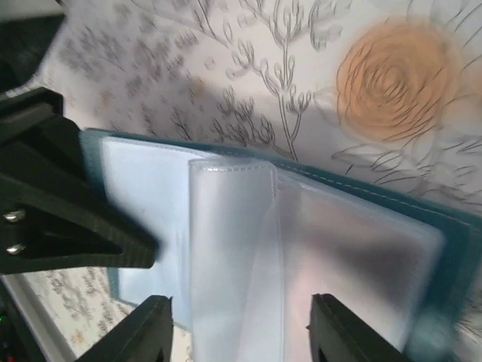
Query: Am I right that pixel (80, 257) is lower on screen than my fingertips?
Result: no
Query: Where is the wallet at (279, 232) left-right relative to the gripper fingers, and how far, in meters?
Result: 0.012 m to the right
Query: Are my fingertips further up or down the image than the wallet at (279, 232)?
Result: down
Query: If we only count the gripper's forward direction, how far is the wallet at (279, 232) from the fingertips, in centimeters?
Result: 3.6 cm
